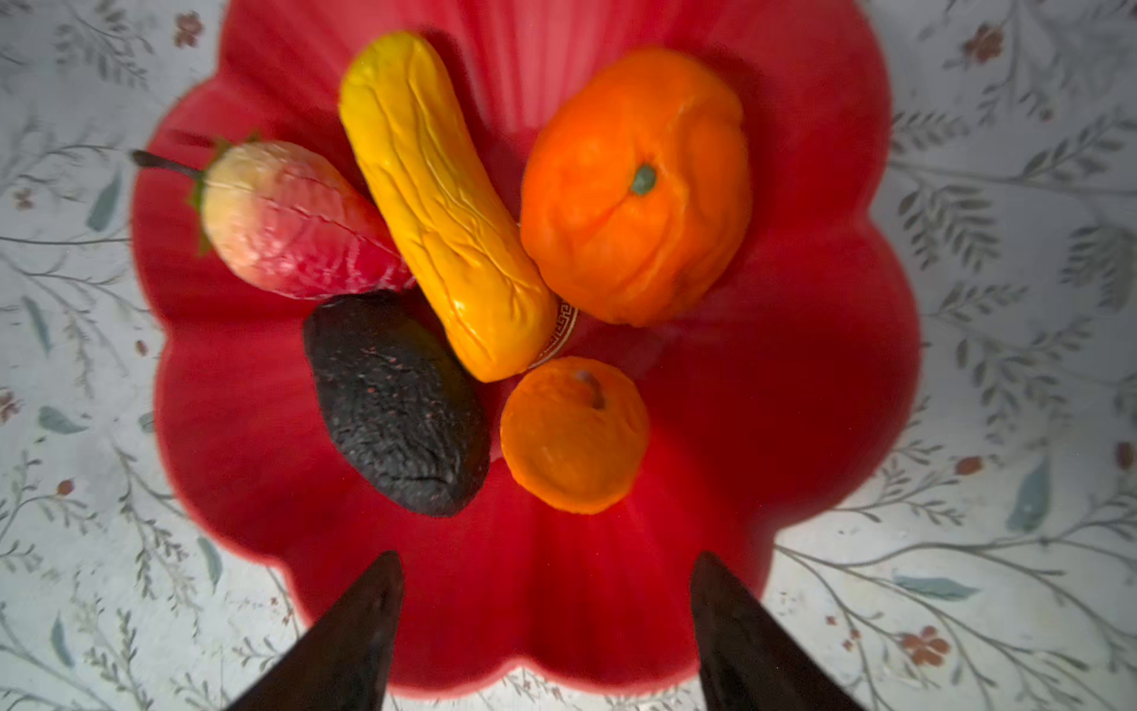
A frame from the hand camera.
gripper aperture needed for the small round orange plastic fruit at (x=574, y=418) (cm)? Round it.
5 cm wide.
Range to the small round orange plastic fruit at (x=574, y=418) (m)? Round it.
Around 0.13 m.
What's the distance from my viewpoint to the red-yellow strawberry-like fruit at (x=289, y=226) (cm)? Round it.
Looks like 13 cm.
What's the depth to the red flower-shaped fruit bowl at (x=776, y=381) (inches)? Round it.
5 in or so.
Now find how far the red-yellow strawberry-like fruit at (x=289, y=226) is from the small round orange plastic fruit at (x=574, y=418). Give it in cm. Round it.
They're about 11 cm apart.
